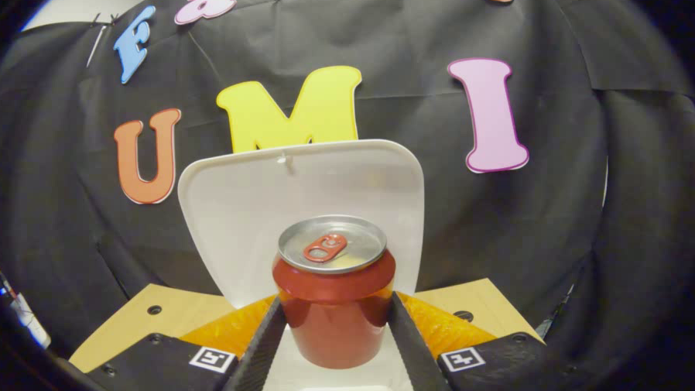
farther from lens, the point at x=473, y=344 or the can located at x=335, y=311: can located at x=335, y=311
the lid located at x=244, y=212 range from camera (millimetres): 182
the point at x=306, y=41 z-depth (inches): 18.7
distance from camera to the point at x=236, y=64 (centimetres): 48.8
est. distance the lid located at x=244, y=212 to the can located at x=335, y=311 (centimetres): 12.1
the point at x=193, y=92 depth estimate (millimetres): 508
